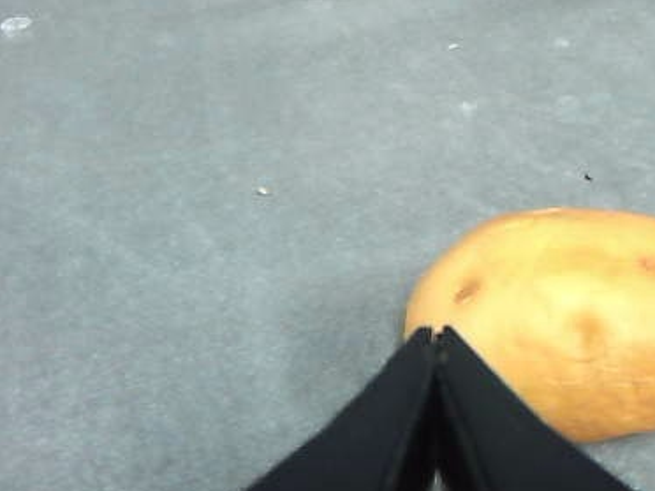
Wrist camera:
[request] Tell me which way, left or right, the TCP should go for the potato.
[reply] right
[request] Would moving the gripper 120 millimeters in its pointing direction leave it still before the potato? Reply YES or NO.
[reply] NO
